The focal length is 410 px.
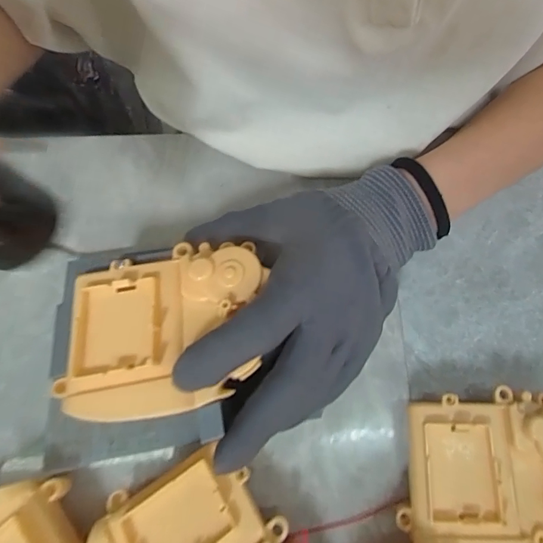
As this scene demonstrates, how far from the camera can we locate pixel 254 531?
21.1 cm

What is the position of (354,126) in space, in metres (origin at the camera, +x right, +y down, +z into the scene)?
(0.053, -0.093, 0.247)

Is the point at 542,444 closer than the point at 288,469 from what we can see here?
Yes

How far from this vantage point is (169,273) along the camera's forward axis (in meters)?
0.214

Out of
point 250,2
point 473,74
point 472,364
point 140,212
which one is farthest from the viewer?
point 140,212

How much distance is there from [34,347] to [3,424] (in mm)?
39

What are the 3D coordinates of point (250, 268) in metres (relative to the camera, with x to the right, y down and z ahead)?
(-0.008, -0.003, 0.204)

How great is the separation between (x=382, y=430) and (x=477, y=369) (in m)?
0.065

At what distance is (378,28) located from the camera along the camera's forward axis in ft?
0.572

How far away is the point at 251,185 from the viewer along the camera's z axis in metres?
0.287

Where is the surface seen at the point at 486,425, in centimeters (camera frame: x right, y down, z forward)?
(10.7, 7.4, 20.1)

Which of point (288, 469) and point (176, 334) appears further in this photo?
point (288, 469)

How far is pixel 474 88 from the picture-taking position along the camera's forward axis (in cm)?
21.4

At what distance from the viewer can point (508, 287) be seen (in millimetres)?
245

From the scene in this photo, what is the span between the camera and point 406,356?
0.245 meters

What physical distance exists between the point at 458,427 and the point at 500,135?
0.171 m

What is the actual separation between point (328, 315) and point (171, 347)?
0.072m

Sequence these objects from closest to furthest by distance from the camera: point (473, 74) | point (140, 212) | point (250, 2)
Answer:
point (250, 2) → point (473, 74) → point (140, 212)

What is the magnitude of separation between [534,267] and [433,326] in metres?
0.080

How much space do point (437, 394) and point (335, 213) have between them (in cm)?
12.0

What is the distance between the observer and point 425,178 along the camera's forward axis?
0.219 meters

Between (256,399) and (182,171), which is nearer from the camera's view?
(256,399)

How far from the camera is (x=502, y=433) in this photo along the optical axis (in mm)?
201
